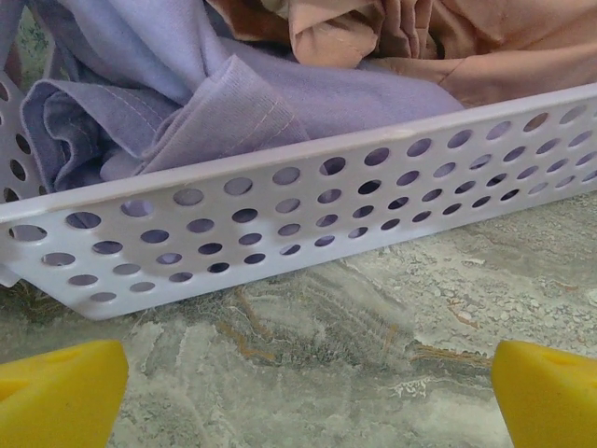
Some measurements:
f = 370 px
Distance, the spot at pixel (177, 63) to the spot at pixel (218, 47)?
(1) 27 mm (2) 13 mm
Answer: 2
Let me know the depth of the spot at pixel (148, 260).
(1) 227 mm (2) 124 mm
Answer: 2
How far does the spot at pixel (177, 63) lie from the point of view of this shot?
(1) 214 mm (2) 55 mm (3) 108 mm
Answer: 3
The spot at pixel (514, 55) is less than 270 mm from camera, true?
(1) No (2) Yes
Answer: 2
Is the spot at pixel (106, 64) farther from the camera than the spot at pixel (442, 229), or is it the other way around?
(1) the spot at pixel (442, 229) (2) the spot at pixel (106, 64)
Answer: 1
Checking: how far is the spot at pixel (442, 229) from the spot at pixel (106, 64)?
(1) 166 mm (2) 313 mm
Answer: 1
Is the spot at pixel (243, 193) nearer than 81 mm to the camera or not?
(1) No (2) Yes
Answer: 1
Camera distance of the spot at pixel (218, 47)?
(1) 106 mm (2) 218 mm (3) 447 mm
Answer: 1
